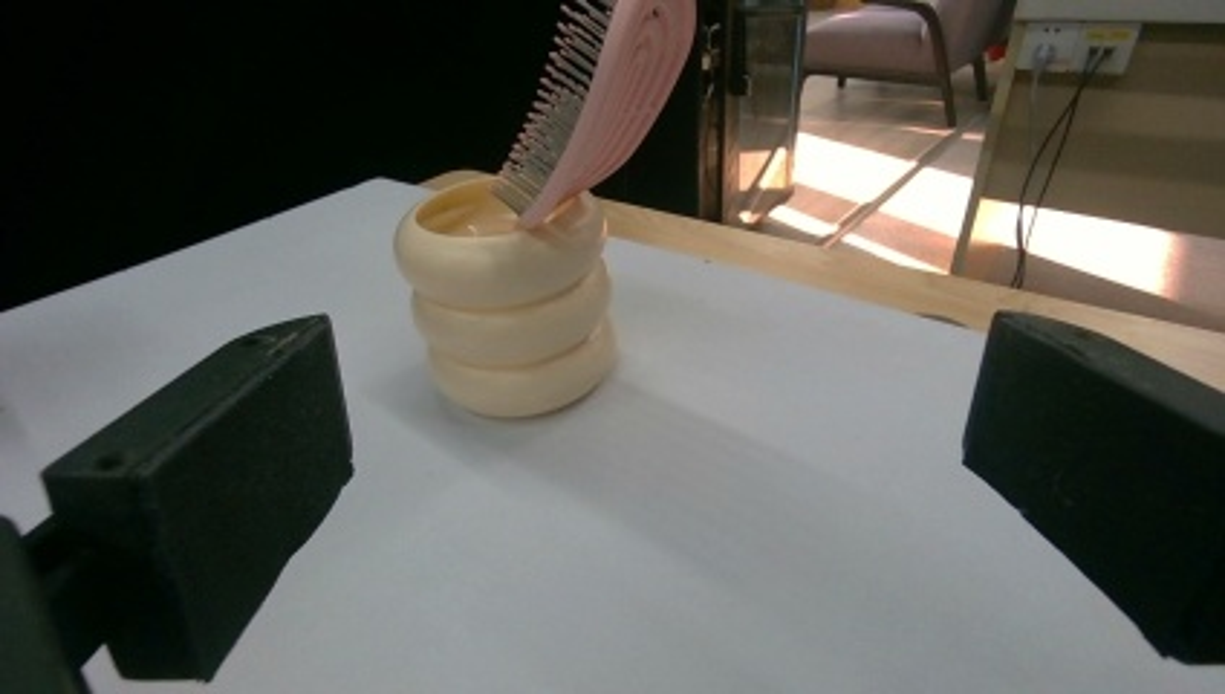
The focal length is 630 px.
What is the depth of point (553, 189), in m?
0.24
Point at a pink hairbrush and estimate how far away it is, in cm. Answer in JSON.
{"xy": [622, 39], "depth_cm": 20.1}
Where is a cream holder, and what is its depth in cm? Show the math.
Pixel: (512, 287)
Endpoints: (413, 305), (609, 287)
Apparent size = √((609 - 413)² + (305 - 287)²) = 197 px
Real size ≈ 9.5 cm
Depth = focal length · real size / apparent size = 630 · 9.5 / 197 = 30.4 cm
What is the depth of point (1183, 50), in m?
1.07
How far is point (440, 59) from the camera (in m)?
1.25
